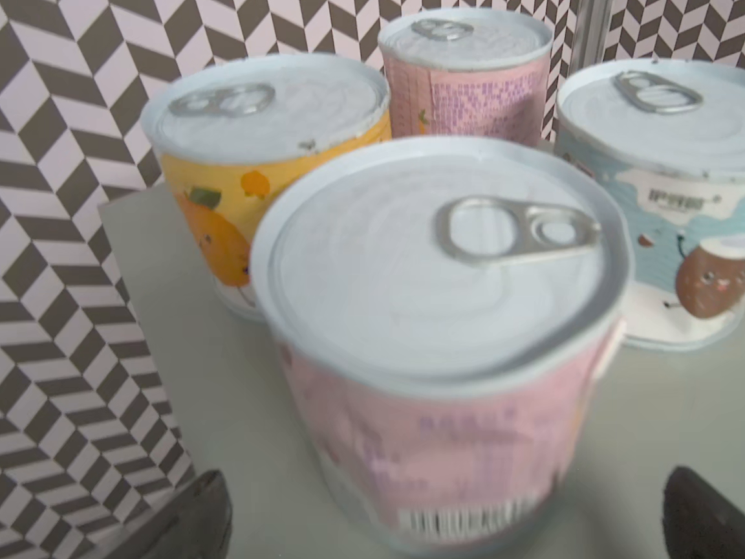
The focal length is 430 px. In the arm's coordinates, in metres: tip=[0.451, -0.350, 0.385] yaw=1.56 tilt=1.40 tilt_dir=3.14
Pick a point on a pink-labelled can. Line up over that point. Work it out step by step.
Pink-labelled can: pixel (464, 57)
Going straight down, the gripper lands at: (431, 492)
Error right in the image: about 0.017 m
Error up in the image: about 0.127 m
Image right, in the arm's axes = (cos(yaw), sin(yaw)) = (cos(1.56), sin(1.56)) = (0.011, 1.000)
Image up, in the arm's axes = (-sin(yaw), cos(yaw)) = (-1.000, 0.011)
Move = error right * image right + error up * image up = 0.017 * (0.011, 1.000) + 0.127 * (-1.000, 0.011) = (-0.127, 0.018) m
Goal = tip + move = (0.451, -0.350) + (-0.127, 0.018) = (0.324, -0.332) m
Distance to move = sqrt((-0.127)^2 + 0.018^2) = 0.128 m
Lined up to begin with (within 0.02 m)? 0.128 >= 0.02, so no
